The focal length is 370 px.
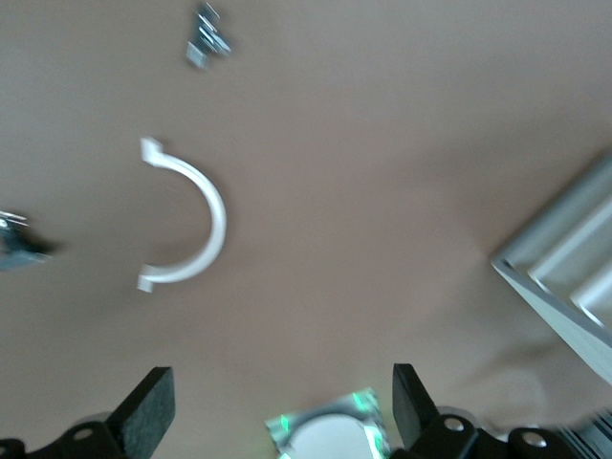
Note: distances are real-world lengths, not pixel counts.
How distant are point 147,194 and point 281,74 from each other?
217mm

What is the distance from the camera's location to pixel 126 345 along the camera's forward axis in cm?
53.1

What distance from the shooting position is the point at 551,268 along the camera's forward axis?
0.485 m

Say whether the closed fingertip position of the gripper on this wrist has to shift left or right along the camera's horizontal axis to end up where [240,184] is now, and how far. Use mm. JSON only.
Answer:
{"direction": "left", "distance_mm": 76}

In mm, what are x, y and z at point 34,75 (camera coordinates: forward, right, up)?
(389, -290, 168)

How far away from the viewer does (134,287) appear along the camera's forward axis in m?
0.499

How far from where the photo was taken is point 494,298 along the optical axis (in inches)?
23.86

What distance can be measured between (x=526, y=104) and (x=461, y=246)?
0.211 m

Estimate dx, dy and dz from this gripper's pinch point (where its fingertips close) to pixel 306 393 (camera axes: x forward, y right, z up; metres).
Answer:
(0.456, 0.006, -0.206)

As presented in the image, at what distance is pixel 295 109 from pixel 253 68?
0.066m

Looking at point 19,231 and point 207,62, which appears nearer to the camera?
point 207,62

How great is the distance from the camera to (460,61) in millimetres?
453

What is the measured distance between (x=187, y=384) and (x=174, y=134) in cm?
38.1

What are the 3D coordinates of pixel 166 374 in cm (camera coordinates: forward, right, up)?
(14.3, -5.5, -5.5)

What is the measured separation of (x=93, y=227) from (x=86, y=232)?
0.039ft

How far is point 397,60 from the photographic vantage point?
0.441 meters

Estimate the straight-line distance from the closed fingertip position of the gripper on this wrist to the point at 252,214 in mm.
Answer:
339

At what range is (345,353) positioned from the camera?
60.0cm

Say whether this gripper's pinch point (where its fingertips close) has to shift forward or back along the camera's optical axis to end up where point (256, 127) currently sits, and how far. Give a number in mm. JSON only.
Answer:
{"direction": "forward", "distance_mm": 281}

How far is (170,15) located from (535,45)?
435 millimetres

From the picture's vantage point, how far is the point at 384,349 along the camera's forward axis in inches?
24.05

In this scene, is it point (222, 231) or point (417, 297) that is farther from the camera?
point (417, 297)

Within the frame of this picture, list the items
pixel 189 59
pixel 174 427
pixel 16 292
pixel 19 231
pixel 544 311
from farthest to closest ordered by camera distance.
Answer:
pixel 174 427 > pixel 544 311 > pixel 16 292 > pixel 19 231 > pixel 189 59

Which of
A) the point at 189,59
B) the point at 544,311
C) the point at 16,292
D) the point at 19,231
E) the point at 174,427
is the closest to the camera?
the point at 189,59

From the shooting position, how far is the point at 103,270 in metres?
0.483

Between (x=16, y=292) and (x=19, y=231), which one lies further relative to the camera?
(x=16, y=292)

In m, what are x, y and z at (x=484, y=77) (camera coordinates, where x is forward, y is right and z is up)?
(0.465, 0.222, 0.197)
